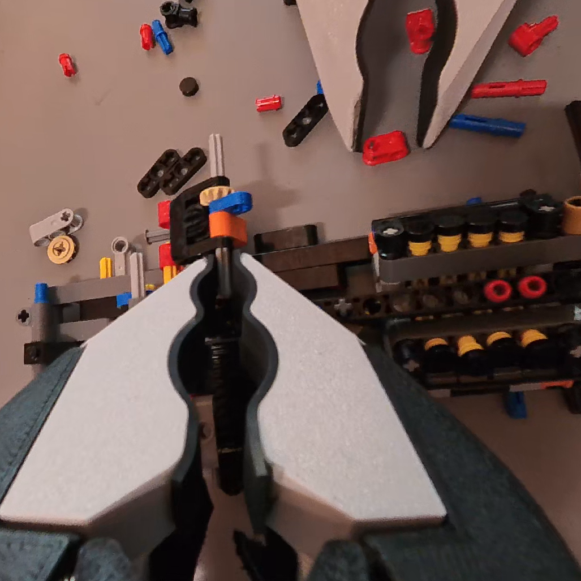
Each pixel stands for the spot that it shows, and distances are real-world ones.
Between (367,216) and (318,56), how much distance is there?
5.7 cm

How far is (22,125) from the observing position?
206 mm

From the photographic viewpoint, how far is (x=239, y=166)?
188 mm

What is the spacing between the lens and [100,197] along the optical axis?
19.2cm

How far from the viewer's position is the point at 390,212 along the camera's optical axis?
0.577 feet

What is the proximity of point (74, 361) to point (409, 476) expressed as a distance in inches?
2.50

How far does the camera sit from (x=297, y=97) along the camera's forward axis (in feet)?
0.63

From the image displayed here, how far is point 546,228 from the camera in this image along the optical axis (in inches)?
5.29

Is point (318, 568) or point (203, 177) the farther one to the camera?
point (203, 177)

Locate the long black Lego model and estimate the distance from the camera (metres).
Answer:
[506, 292], 0.128 metres

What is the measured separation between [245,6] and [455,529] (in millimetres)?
217

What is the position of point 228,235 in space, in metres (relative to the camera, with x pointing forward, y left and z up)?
(0.140, 0.020, 0.017)

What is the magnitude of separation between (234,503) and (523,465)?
0.09 metres

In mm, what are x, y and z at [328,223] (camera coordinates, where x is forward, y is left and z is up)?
(177, -13, 25)

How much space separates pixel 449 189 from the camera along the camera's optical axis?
17.5 centimetres

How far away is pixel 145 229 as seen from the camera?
0.19m
